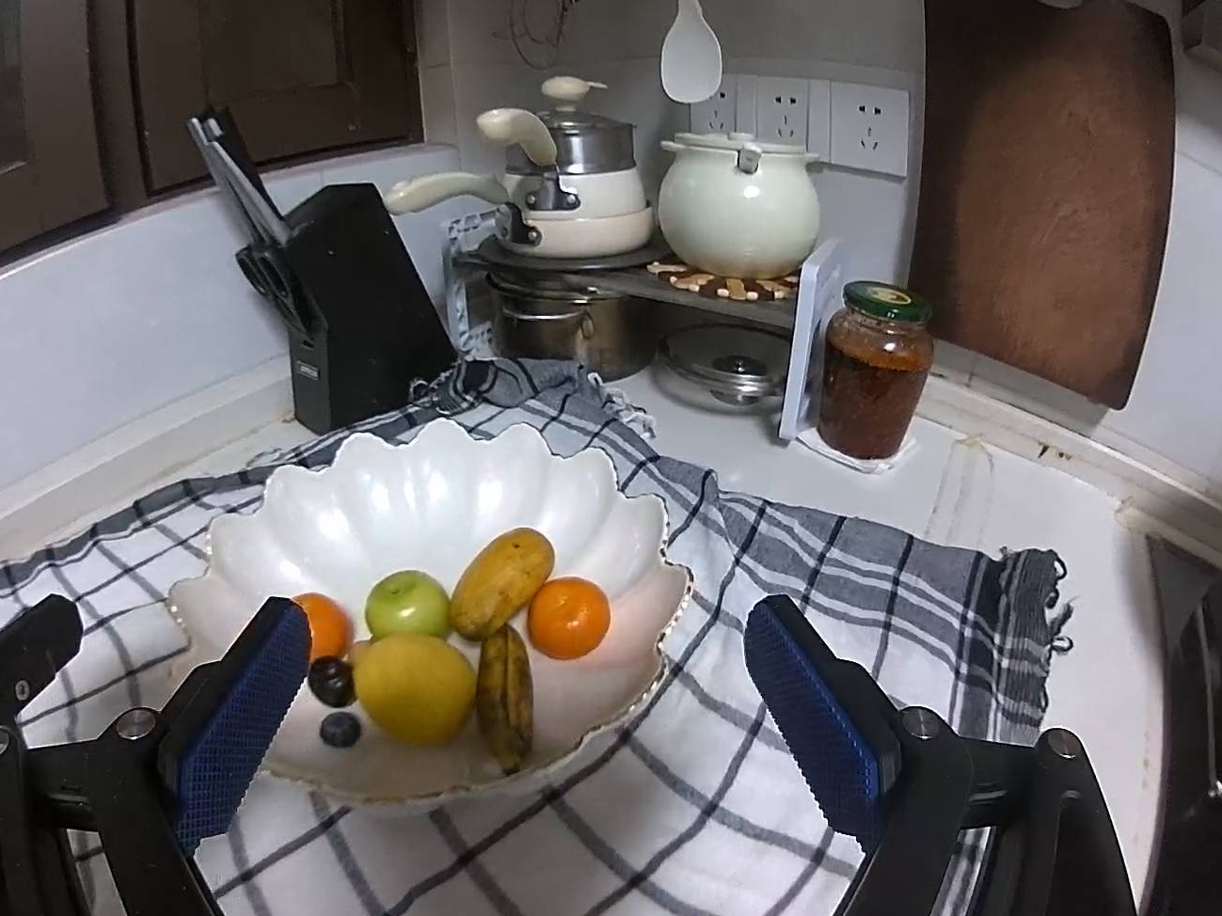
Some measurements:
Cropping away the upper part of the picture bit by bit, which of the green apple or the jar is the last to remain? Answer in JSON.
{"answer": "the green apple"}
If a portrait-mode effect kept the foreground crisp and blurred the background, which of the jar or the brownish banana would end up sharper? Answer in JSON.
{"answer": "the brownish banana"}
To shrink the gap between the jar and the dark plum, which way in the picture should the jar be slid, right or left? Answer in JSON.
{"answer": "left"}
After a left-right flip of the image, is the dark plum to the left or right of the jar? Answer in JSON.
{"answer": "right"}
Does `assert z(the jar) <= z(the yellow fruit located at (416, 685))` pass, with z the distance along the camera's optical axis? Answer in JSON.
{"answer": "no"}
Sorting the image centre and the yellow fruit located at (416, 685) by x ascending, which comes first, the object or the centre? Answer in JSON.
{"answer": "the object"}
